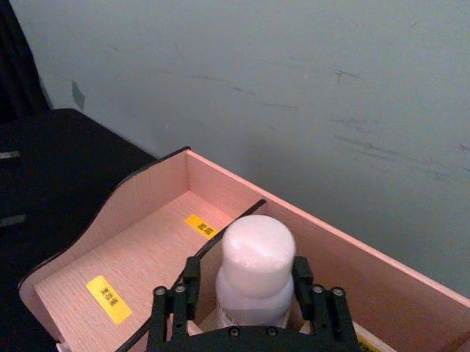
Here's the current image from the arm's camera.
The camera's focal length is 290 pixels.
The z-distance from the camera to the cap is 13.2 cm.
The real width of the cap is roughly 3.6 cm.
